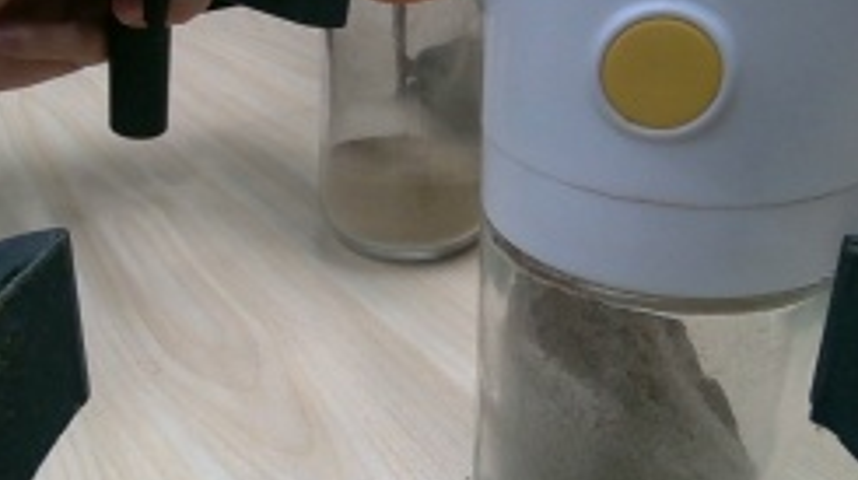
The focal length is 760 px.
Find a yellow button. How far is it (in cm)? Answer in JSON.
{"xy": [660, 61], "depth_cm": 10.0}
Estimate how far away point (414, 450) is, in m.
0.200
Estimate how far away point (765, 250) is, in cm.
11.0
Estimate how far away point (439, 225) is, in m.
0.273
